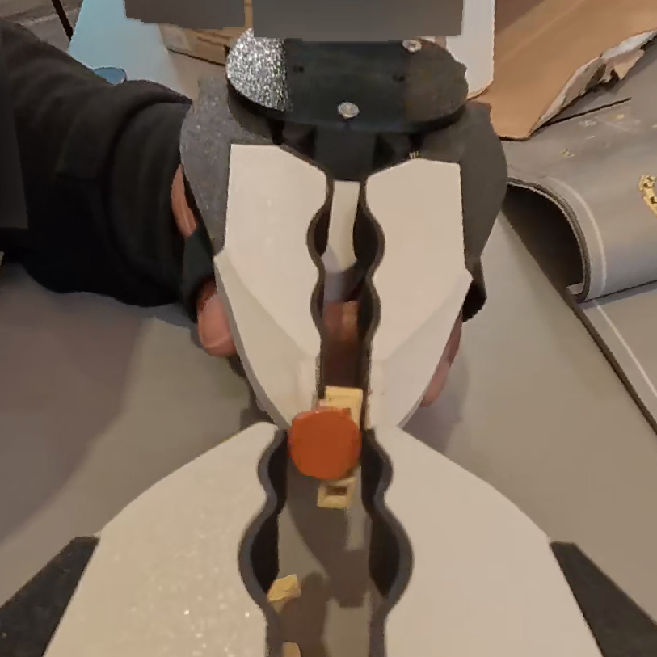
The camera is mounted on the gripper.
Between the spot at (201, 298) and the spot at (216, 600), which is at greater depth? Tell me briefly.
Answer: the spot at (201, 298)
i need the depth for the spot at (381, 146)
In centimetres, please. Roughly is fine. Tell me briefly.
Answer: I'd say 21 cm.
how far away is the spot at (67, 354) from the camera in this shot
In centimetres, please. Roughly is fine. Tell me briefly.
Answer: I'd say 34 cm.
